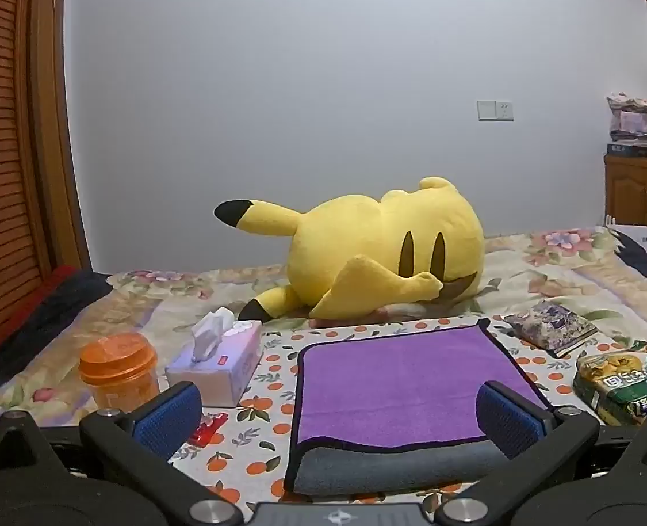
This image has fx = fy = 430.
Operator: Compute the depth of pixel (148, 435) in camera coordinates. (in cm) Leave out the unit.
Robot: 10.2
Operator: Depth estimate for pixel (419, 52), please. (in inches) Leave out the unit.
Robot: 67.3
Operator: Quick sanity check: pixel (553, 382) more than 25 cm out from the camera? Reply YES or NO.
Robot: YES
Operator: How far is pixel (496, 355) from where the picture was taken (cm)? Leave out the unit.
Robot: 57.3
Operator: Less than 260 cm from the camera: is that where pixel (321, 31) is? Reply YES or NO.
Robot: YES
